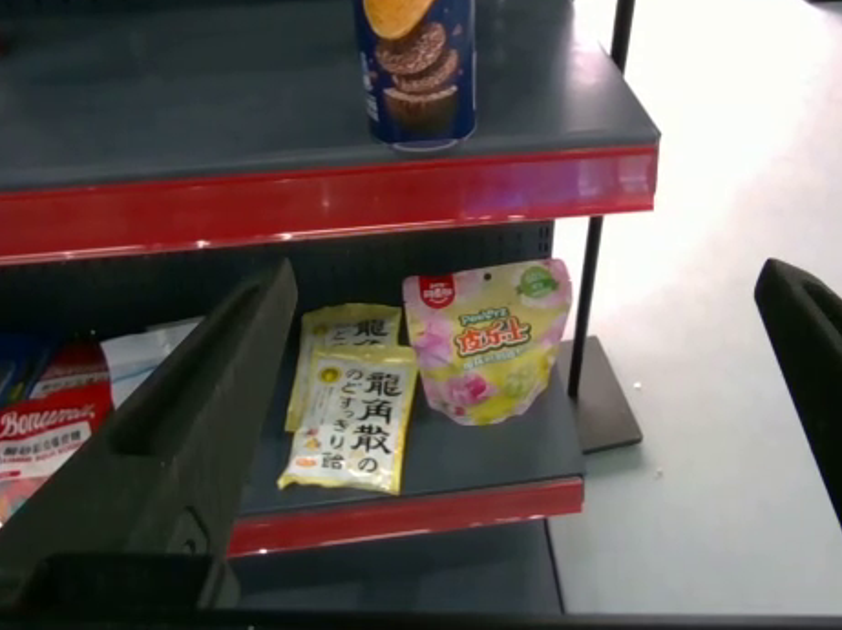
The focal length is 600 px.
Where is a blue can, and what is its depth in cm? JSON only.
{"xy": [417, 55], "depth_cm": 31.3}
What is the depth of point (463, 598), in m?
0.939
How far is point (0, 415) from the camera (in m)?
0.692
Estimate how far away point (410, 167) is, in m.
0.351
